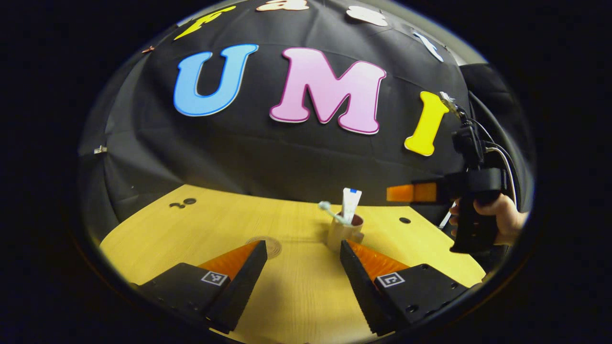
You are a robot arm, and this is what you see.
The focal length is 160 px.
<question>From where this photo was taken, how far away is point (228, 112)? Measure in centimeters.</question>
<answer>It's about 40.8 cm away.</answer>
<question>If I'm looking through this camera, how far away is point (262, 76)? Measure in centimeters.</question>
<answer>About 36.6 cm.</answer>
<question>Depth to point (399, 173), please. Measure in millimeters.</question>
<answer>Around 541 mm.</answer>
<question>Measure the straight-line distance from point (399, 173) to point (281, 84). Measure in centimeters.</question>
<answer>Roughly 57.2 cm in a straight line.</answer>
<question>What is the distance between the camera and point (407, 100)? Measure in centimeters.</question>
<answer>Roughly 40.8 cm.</answer>
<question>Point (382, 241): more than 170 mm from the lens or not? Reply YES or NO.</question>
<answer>YES</answer>
